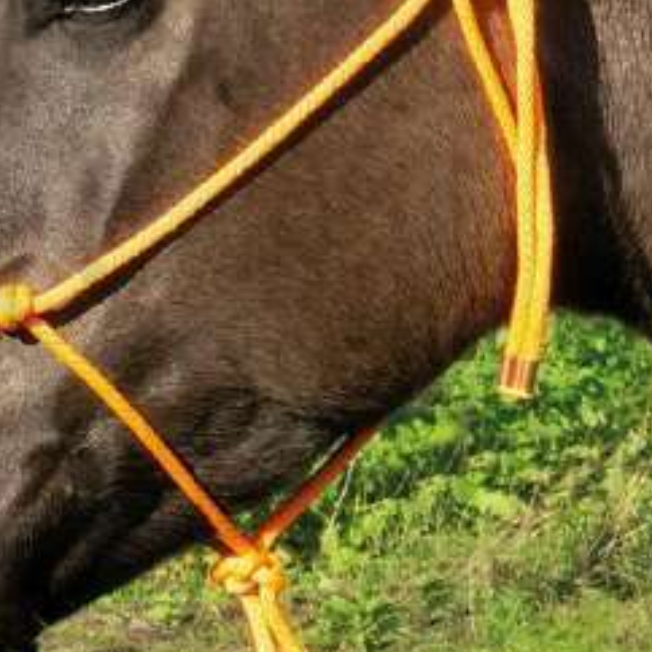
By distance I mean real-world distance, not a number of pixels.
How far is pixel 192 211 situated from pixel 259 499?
38 centimetres

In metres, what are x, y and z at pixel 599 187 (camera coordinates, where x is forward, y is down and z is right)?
(2.51, -0.15, 0.30)

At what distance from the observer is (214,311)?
247 centimetres

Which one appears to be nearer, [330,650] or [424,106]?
[424,106]

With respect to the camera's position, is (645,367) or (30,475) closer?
(30,475)

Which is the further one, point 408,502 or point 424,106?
point 408,502

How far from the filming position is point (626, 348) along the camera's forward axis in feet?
31.0

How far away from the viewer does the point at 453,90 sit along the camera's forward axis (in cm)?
243

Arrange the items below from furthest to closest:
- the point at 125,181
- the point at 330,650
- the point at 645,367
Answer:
the point at 645,367 → the point at 330,650 → the point at 125,181

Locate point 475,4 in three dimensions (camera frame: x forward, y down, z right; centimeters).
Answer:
(240, -34, 16)

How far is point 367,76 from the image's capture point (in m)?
2.41

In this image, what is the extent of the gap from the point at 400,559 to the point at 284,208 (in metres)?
5.75

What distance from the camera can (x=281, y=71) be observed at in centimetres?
241

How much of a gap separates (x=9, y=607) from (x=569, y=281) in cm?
73

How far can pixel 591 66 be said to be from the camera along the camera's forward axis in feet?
8.12

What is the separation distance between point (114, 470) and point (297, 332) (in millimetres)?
252

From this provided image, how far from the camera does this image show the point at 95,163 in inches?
95.0

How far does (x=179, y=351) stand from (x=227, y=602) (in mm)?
5540

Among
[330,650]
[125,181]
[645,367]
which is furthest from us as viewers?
[645,367]

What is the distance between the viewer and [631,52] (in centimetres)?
247

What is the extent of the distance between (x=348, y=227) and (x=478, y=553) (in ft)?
18.9

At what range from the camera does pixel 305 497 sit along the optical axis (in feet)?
8.92

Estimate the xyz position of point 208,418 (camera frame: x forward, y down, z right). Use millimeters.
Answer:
(2509, 102, -129)
